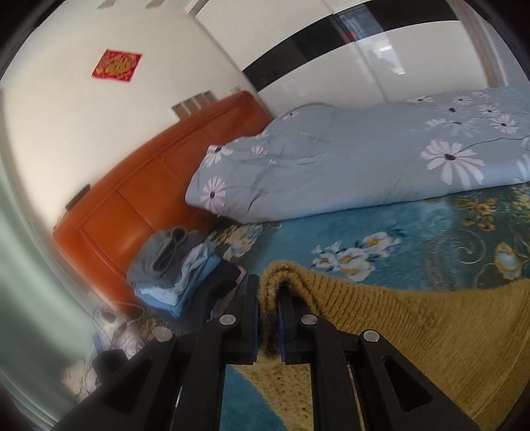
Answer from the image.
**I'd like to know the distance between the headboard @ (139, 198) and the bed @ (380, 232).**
101.0 cm

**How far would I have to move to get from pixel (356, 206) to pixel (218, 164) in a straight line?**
66.4 cm

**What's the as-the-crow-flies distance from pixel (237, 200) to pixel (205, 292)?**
49.1 cm

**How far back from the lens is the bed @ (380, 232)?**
39.7 cm

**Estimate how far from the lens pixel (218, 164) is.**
91.8 cm

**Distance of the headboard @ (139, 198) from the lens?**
87.0 cm

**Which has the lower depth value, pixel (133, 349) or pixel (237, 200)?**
Pixel (133, 349)

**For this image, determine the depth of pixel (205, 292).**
44.2 cm

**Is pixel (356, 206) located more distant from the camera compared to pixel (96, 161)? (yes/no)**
No

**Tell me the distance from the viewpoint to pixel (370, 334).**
6.2 cm

